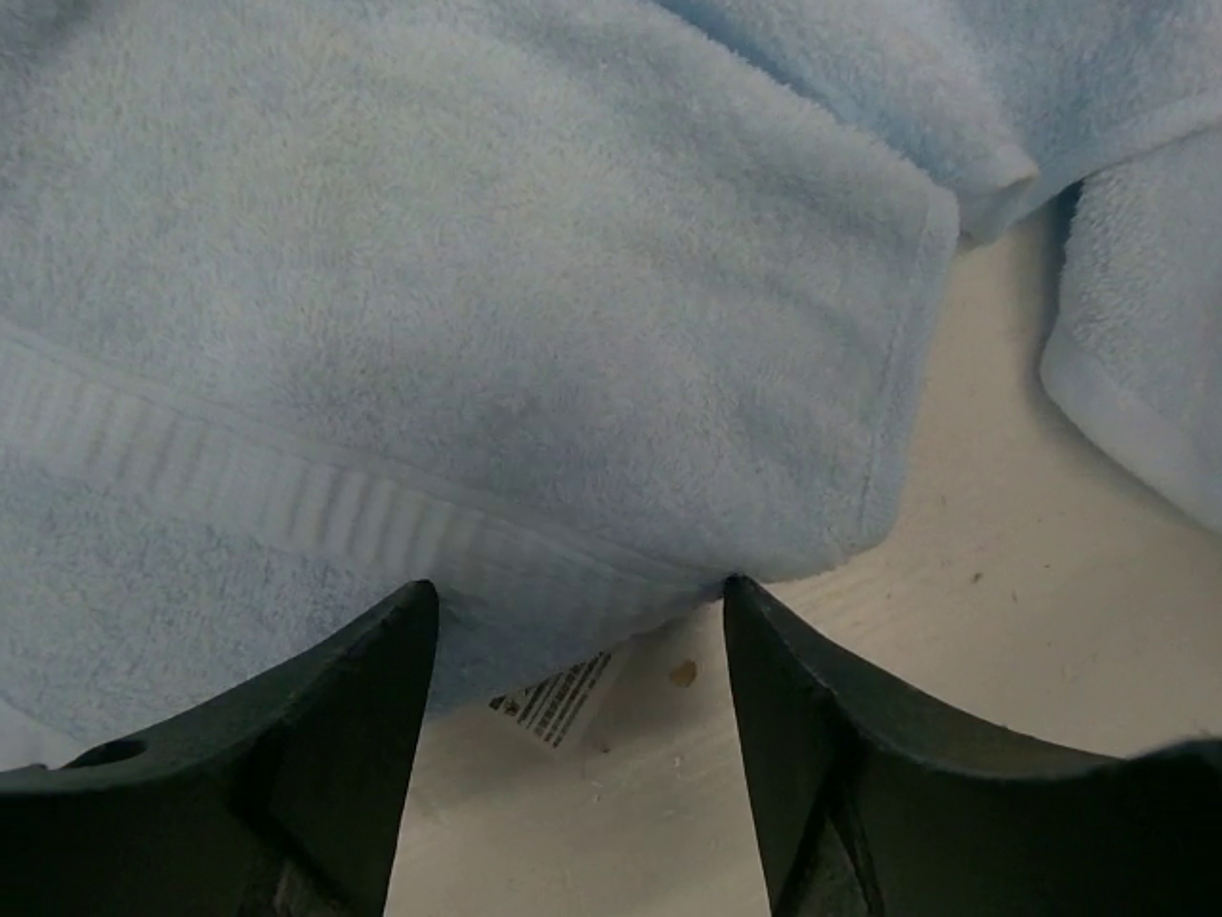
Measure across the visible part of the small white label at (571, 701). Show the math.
Real size ~ 1.4 cm
Opposite edges: (559, 673), (584, 731)
Apparent size = sqrt((584 - 559)**2 + (731 - 673)**2) = 63 px
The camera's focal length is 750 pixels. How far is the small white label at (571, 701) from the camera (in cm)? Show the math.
Distance from the camera = focal length * real size / apparent size = 750 * 1.4 / 63 = 16.7 cm
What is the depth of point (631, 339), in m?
0.15
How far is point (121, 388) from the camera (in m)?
0.14
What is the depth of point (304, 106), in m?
0.14
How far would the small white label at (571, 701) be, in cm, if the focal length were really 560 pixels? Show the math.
Distance from the camera = focal length * real size / apparent size = 560 * 1.4 / 63 = 12.4 cm
